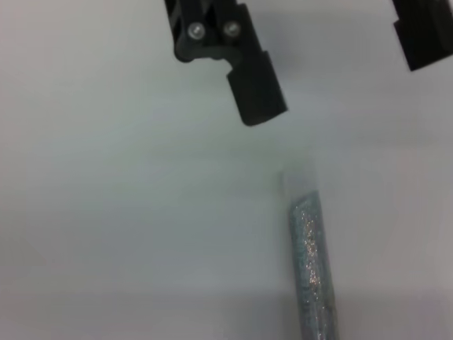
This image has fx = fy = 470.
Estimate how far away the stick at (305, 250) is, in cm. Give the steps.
Real span ≈ 1.4 cm
Opposite edges: (293, 252), (326, 248)
Span in the image = √((326 − 293)² + (252 − 248)²) = 33 px
Depth = focal length × real span ÷ span in the image = 470 × 1.4 ÷ 33 = 19.9 cm
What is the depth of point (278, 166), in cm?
22.6
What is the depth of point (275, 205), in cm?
21.9
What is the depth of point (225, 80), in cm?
24.6
